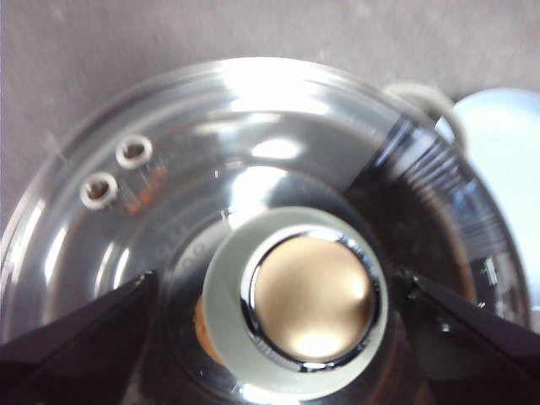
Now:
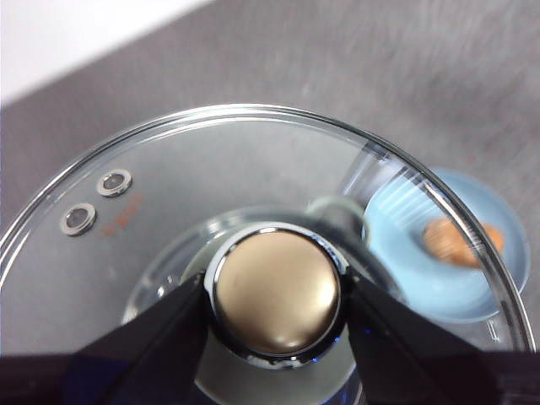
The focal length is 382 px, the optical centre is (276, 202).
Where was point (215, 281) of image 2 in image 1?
moved
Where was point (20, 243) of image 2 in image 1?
moved
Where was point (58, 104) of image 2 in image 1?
out of view
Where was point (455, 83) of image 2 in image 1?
out of view
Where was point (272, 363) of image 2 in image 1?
moved
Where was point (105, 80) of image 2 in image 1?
out of view
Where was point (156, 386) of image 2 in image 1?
on the gripper
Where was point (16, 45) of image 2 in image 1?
out of view
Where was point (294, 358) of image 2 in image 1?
moved
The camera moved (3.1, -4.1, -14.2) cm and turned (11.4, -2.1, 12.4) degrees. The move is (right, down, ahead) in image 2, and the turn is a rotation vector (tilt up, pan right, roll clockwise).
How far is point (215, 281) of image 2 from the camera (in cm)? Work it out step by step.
In image 1: it moved, so can't triangulate
Depth ≈ 11.1 cm
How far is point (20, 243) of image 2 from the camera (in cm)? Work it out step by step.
In image 1: it moved, so can't triangulate
Depth ≈ 17.2 cm
